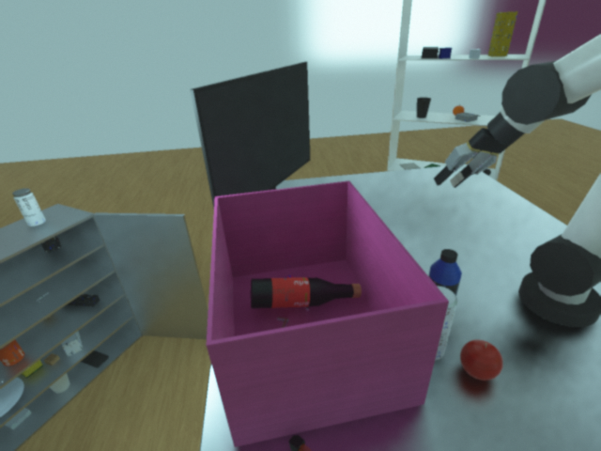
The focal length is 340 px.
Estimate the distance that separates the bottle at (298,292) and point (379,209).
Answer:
Approx. 53.7 centimetres.
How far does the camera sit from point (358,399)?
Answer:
Approx. 49.5 centimetres.
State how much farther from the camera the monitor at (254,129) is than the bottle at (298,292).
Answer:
Approx. 23.0 centimetres.
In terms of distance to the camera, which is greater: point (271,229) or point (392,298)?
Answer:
Point (271,229).
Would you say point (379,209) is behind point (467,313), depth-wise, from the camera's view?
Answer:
Yes.
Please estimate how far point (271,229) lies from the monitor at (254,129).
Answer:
Approx. 29.9 centimetres.
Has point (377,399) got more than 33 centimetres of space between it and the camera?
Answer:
Yes.
